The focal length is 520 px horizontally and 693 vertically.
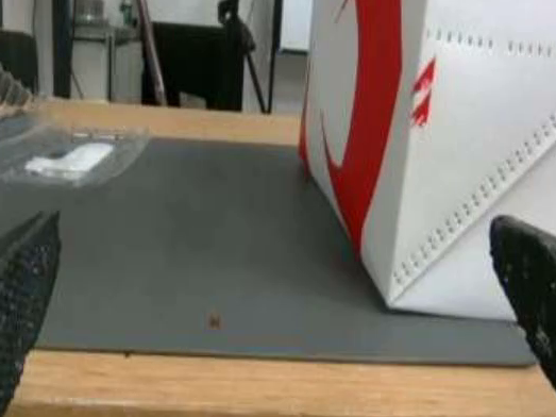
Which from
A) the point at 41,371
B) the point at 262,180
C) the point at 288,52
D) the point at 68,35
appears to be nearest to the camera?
the point at 41,371

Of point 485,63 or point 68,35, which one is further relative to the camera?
point 68,35

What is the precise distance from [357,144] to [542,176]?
3.54 inches

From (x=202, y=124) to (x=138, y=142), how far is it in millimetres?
196

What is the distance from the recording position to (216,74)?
265.9 cm

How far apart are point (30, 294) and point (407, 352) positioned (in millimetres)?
160

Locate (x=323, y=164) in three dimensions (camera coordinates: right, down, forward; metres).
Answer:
(0.032, -0.024, 0.378)

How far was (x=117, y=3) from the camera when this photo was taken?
102.15 inches

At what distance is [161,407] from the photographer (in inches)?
6.89

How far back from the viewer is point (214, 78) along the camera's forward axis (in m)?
2.667

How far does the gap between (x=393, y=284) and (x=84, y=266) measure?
0.515 ft

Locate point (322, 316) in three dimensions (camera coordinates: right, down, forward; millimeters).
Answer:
(20, 37, 240)

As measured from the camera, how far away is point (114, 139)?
1.746 ft

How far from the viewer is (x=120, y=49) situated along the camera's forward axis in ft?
6.515

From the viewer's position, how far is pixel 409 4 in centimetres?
23.8

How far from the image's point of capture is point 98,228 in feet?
1.026

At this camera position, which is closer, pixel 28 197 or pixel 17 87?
pixel 28 197

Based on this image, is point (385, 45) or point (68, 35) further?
point (68, 35)

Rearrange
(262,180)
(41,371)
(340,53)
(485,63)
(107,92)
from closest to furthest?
(41,371) → (485,63) → (340,53) → (262,180) → (107,92)

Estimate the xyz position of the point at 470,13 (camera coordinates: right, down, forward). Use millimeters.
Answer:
(82, -63, 228)

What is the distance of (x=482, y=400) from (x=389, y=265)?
0.065m

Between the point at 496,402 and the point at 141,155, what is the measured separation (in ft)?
1.240

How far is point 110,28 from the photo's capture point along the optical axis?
1.787m
